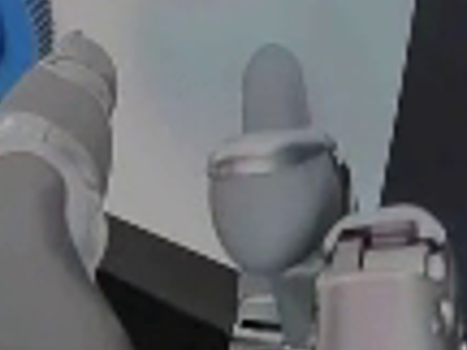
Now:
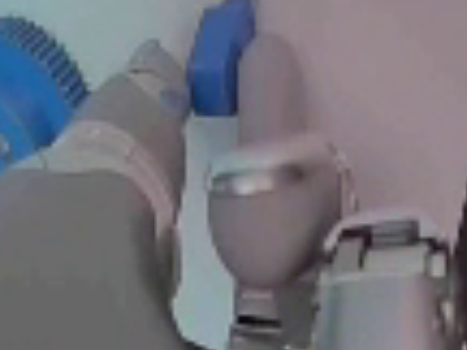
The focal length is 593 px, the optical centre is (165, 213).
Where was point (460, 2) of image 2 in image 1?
out of view
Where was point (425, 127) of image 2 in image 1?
out of view
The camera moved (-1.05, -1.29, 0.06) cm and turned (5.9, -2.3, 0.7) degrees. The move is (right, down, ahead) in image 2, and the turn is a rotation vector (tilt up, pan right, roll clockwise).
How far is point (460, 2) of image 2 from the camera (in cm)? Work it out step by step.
In image 1: out of view, so can't triangulate
Depth by eye ≈ 11.6 cm
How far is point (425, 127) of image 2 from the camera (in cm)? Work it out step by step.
In image 1: out of view, so can't triangulate
Depth by eye ≈ 13.8 cm
